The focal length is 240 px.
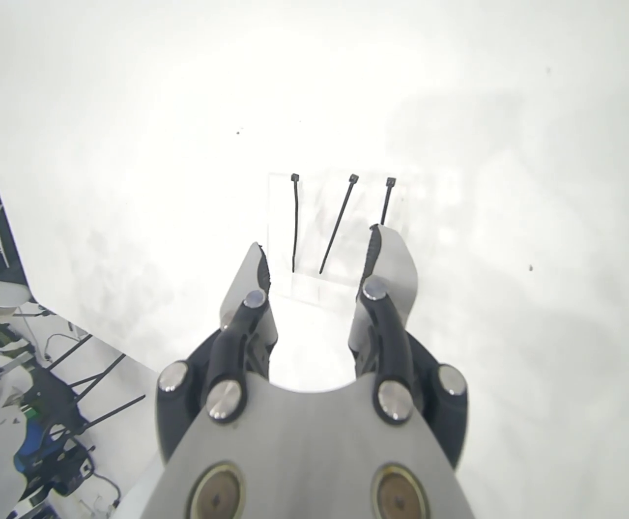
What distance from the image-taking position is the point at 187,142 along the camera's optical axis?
0.716 feet

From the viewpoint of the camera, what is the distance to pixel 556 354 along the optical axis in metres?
0.151

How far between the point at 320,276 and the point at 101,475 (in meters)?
5.507

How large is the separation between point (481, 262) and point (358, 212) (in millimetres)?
92

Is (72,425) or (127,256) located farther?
(72,425)

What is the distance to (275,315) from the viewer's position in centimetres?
23.1

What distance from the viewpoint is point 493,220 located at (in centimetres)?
14.6

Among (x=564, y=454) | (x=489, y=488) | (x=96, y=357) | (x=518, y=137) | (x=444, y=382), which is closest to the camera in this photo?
(x=444, y=382)

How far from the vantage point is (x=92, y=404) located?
8.118 feet

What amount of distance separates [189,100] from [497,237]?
0.914ft

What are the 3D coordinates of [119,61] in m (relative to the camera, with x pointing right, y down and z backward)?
(-0.205, -0.190, -0.223)

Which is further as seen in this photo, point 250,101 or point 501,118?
point 250,101

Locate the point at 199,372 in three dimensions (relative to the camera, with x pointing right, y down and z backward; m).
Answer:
(-0.038, 0.040, -0.070)

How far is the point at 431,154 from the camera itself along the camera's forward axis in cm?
14.9

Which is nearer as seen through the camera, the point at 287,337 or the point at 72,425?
the point at 287,337

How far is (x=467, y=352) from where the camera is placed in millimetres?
172

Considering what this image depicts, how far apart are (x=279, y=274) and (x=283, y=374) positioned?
121 mm

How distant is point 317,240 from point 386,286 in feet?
0.366

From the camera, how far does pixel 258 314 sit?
0.265 feet

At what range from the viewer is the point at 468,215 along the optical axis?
15.0 cm

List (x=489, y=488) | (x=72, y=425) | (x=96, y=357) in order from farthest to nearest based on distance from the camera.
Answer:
1. (x=96, y=357)
2. (x=72, y=425)
3. (x=489, y=488)

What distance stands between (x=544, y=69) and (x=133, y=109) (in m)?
0.342

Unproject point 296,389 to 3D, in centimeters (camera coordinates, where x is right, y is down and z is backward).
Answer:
(-2.4, 15.8, -24.5)
